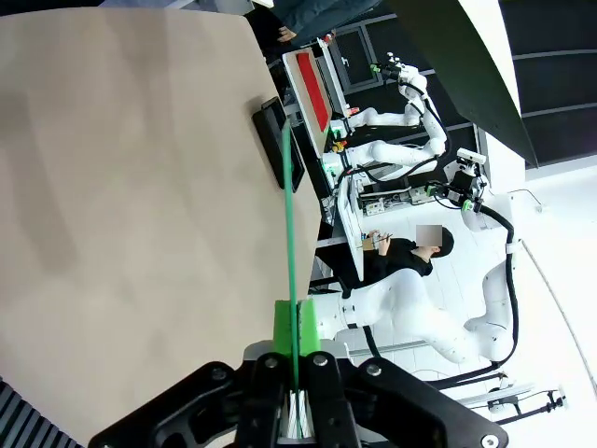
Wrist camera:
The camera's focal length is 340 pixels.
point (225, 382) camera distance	10 cm
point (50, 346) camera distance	17 cm
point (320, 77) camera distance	249 cm
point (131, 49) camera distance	31 cm
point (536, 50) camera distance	336 cm
